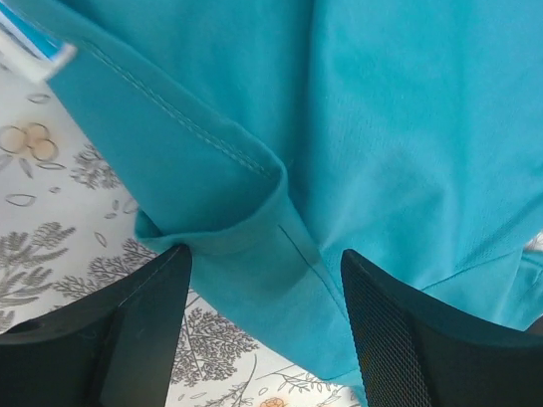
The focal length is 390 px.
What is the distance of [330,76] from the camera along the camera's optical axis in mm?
128

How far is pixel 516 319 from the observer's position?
0.239 m

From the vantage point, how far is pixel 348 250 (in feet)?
0.466

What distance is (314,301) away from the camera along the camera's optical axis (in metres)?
0.175

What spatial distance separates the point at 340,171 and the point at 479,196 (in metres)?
0.089

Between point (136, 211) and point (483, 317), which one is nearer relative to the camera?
point (136, 211)

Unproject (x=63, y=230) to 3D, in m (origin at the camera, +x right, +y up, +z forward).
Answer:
(-0.080, -0.010, 0.148)

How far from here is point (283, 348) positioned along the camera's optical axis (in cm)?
18.4

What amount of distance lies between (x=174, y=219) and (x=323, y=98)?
0.068m

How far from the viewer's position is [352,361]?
20.4cm

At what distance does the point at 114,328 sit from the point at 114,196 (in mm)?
79

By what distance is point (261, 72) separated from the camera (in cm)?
13.3

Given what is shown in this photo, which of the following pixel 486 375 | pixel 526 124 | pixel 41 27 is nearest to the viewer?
pixel 486 375

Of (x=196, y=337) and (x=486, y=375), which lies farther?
(x=196, y=337)

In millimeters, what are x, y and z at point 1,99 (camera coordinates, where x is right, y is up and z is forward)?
(-85, 33, 121)

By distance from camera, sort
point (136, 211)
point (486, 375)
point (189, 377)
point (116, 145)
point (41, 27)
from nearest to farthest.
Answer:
point (486, 375) < point (41, 27) < point (116, 145) < point (136, 211) < point (189, 377)

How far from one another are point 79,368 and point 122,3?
0.098 metres

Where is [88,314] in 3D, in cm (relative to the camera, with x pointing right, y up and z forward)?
(-3.9, -2.4, 8.1)

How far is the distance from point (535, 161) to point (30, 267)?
0.763 ft

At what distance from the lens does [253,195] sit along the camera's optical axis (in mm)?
141

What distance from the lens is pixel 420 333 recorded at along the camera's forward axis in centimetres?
7.3

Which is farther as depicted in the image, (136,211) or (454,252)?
(454,252)

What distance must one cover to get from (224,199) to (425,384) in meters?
0.090
